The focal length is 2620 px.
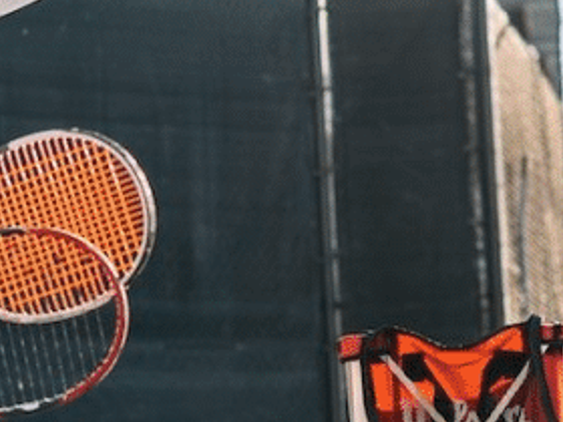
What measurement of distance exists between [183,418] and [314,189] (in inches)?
37.2

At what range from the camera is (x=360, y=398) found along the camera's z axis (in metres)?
5.09

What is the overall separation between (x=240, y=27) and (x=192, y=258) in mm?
794

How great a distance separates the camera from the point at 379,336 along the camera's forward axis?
16.7 ft

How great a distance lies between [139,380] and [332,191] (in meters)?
1.02

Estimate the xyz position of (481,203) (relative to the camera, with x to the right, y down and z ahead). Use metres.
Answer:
(0.67, -0.02, 8.93)

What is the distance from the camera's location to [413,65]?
9.00 meters

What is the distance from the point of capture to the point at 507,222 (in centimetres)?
937

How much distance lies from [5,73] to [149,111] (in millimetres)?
505

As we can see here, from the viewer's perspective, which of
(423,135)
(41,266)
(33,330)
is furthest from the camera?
(423,135)

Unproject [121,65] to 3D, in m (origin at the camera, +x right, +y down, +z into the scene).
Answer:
(-0.50, -0.46, 8.21)

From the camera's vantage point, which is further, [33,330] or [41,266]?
[33,330]

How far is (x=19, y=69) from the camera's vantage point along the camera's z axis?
26.4ft

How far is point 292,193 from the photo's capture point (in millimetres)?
8542

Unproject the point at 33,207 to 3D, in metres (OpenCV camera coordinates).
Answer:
(-0.41, -0.01, 4.30)

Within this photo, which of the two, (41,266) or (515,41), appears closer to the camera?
(41,266)

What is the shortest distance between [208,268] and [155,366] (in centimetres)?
40

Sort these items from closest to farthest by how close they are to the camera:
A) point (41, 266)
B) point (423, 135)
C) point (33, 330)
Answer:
point (41, 266)
point (33, 330)
point (423, 135)

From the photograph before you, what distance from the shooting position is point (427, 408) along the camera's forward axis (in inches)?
201

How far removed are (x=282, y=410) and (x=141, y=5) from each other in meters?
1.36

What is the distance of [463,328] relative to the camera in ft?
29.2

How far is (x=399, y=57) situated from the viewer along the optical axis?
9006 mm
